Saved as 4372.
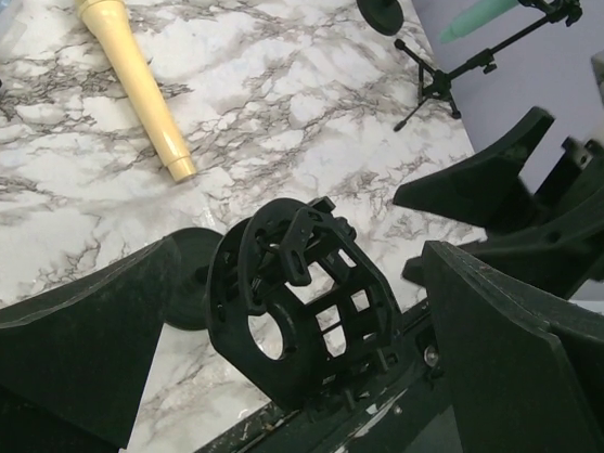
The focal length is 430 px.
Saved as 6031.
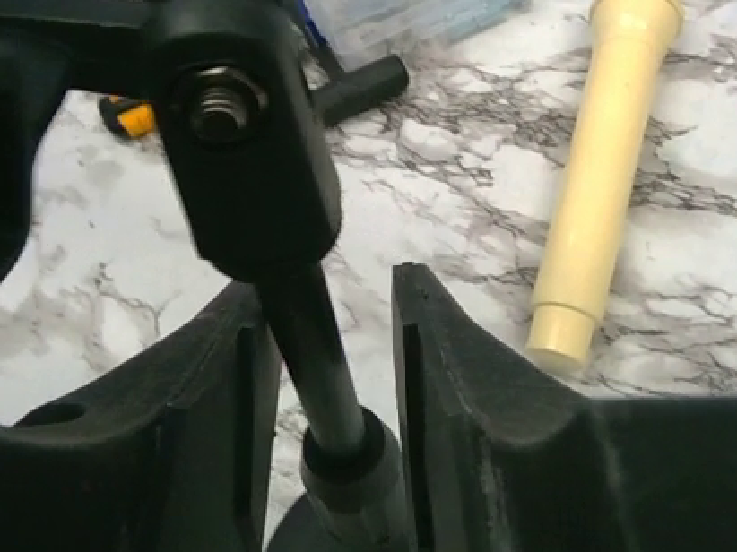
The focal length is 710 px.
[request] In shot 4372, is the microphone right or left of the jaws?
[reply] left
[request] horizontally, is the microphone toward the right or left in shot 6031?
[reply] right
